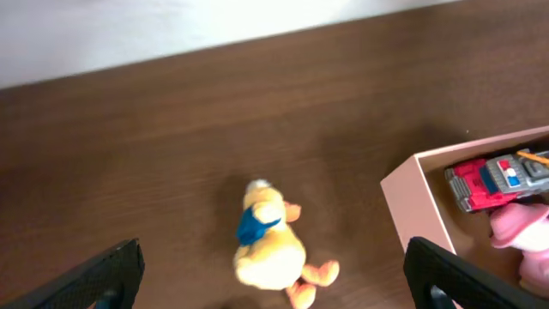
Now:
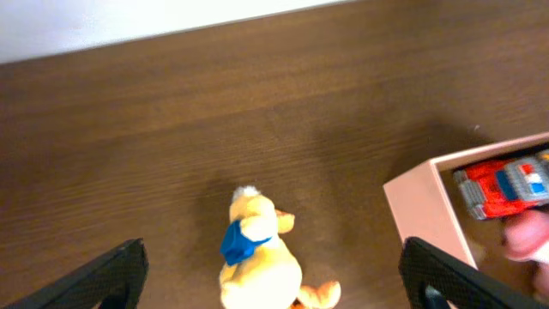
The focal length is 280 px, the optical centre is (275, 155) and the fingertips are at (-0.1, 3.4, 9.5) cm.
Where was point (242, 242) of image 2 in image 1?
[254, 225]
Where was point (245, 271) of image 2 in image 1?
[257, 249]
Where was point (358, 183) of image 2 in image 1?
[358, 180]
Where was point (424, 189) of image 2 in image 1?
[410, 180]
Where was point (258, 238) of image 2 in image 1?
[269, 219]
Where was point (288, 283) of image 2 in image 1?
[293, 261]
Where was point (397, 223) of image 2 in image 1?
[392, 215]
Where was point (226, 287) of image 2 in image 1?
[241, 262]
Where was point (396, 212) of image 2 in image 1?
[391, 205]
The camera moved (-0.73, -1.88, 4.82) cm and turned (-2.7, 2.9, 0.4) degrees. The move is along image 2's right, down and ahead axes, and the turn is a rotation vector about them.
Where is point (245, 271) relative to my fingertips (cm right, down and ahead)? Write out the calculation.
In image 1: (257, 249)
Lens distortion: small
Without the rotation = (257, 249) rotated by (2.7, -2.9, -0.4) degrees = (244, 235)
Disparity in y = 235 - 271 = -36 px
Pixels from centre = 235 - 155 = 80 px
Depth = (focal length · move down - pixels from centre · move ahead) / disparity = (280 · (-1.88) - 80 · 4.82) / (-36) = (-526.4 - 385.6) / (-36) = -912 / (-36) = 25.3 cm
Right of the camera = (x - centre x) · depth / focal length = (245 - 275) · 25.3 / 280 = -2.7 cm
Down from the camera = (y - centre y) · depth / focal length = (271 - 155) · 25.3 / 280 = 10.5 cm
From the fingertips = (right, down, depth) - fingertips = (-2.7, 10.5, 25.3) - (-0.1, 3.4, 9.5) = (-2.6, 7.1, 15.8) cm
Between the fingers? no
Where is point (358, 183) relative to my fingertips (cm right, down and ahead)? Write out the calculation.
In image 1: (358, 180)
Lens distortion: small
Without the rotation = (358, 180) rotated by (2.7, -2.9, -0.4) degrees = (343, 166)
Disparity in y = 166 - 183 = -17 px
Pixels from centre = 166 - 155 = 11 px
Depth = (focal length · move down - pixels from centre · move ahead) / disparity = (280 · (-1.88) - 11 · 4.82) / (-17) = (-526.4 - 53.02) / (-17) = -579.42 / (-17) = 34.1 cm
Right of the camera = (x - centre x) · depth / focal length = (358 - 275) · 34.1 / 280 = 10.1 cm
Down from the camera = (y - centre y) · depth / focal length = (183 - 155) · 34.1 / 280 = 3.4 cm
From the fingertips = (right, down, depth) - fingertips = (10.1, 3.4, 34.1) - (-0.1, 3.4, 9.5) = (10.2, 0.0, 24.6) cm
Between the fingers? no
